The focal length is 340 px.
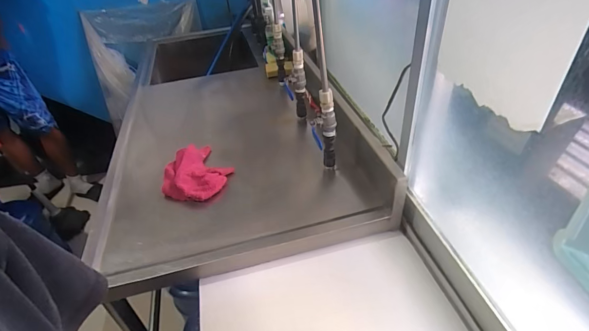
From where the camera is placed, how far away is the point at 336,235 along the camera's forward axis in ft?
2.223

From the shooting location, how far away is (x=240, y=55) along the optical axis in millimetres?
1673

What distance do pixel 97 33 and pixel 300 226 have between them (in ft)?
5.351

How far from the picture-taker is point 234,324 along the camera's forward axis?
0.583 metres

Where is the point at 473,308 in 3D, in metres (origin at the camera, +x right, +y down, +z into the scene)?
(0.284, 0.227, 0.544)

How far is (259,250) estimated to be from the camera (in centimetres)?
64.9

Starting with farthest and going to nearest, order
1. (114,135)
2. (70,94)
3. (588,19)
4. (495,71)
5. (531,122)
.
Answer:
(114,135), (70,94), (495,71), (531,122), (588,19)

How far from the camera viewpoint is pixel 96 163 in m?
2.183

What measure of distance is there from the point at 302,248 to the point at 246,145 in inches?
16.17

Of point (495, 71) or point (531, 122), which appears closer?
point (531, 122)

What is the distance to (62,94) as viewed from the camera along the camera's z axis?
6.169ft

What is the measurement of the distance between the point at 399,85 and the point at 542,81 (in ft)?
0.979

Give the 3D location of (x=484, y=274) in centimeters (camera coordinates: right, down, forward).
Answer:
(28.6, 16.4, 51.9)

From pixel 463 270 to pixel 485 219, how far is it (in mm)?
113

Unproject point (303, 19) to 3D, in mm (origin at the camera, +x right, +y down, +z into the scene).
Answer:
(35, -532, 1251)

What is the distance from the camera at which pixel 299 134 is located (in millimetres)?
1042

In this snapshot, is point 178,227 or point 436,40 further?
point 178,227

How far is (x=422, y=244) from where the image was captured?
66.6cm

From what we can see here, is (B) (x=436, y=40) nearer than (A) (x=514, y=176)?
No

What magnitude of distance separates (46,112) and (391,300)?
1850 millimetres

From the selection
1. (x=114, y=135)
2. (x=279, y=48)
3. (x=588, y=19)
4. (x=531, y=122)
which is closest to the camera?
(x=588, y=19)

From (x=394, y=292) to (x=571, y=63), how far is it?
0.436 meters

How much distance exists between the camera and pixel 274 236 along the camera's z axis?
2.192 feet
